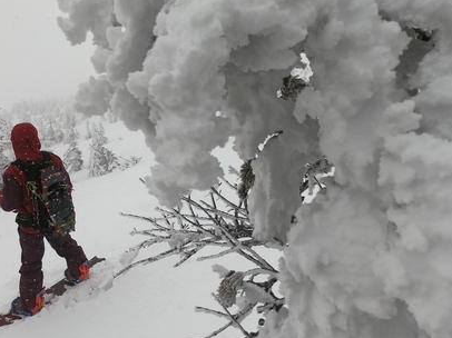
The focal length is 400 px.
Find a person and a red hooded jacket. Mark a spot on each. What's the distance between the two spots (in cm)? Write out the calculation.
Person: pixel (30, 227), depth ~ 327.7 cm
Red hooded jacket: pixel (18, 177), depth ~ 303.9 cm
Difference in the image plane ~ 44.8 cm
Depth difference = 327.7 - 303.9 = 23.8 cm
Total distance = sqrt(difference in the image plane**2 + depth difference**2) = sqrt(44.8**2 + 23.8**2) = 50.7 cm
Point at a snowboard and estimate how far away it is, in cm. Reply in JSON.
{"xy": [11, 316], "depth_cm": 344.7}
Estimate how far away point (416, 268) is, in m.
1.145
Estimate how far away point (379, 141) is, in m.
1.247
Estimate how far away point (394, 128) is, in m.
1.224
